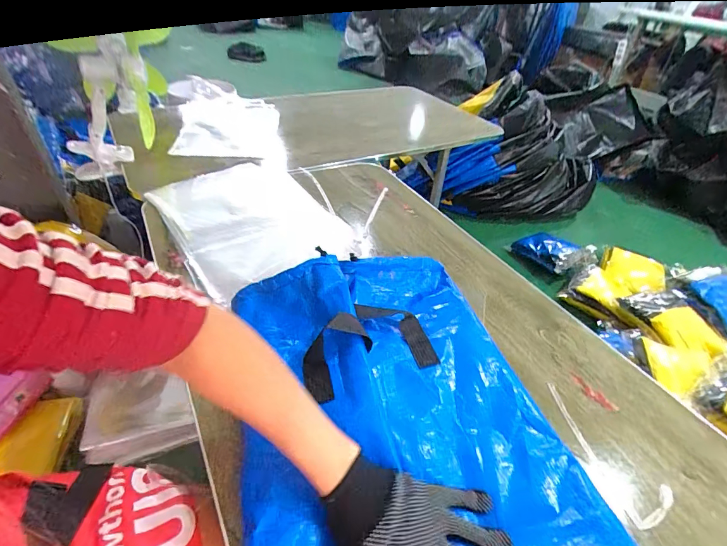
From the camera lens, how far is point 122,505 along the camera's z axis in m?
0.405

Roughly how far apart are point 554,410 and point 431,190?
1249mm

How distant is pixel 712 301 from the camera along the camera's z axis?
48.04 inches

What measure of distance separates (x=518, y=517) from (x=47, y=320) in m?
0.449

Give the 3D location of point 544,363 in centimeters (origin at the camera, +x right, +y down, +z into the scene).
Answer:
(27.3, 13.6, 57.2)

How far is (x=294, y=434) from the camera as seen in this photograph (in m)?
0.362

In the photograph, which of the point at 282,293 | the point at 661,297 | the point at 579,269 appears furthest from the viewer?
the point at 579,269

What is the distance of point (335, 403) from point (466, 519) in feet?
0.573

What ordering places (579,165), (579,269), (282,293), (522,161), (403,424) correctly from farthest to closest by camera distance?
1. (579,165)
2. (522,161)
3. (579,269)
4. (282,293)
5. (403,424)

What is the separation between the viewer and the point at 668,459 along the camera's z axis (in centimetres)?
46.4

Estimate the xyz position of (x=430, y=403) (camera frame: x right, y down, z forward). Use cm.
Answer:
(8.3, 16.0, 46.8)

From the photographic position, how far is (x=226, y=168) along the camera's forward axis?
892 millimetres

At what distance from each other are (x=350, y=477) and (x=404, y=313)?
22.1 cm

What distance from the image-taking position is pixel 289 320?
0.497 metres

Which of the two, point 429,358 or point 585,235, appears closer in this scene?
point 429,358

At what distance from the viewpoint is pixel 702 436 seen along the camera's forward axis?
0.497 metres

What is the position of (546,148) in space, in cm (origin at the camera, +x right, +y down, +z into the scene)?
(82.3, -55.7, 169.8)

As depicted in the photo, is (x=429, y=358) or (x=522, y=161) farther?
(x=522, y=161)

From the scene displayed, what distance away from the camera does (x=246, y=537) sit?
1.143ft

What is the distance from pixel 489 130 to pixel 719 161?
4.763 feet

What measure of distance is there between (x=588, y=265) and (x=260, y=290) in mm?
1356

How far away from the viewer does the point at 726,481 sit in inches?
17.75

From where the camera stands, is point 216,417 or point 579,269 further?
point 579,269
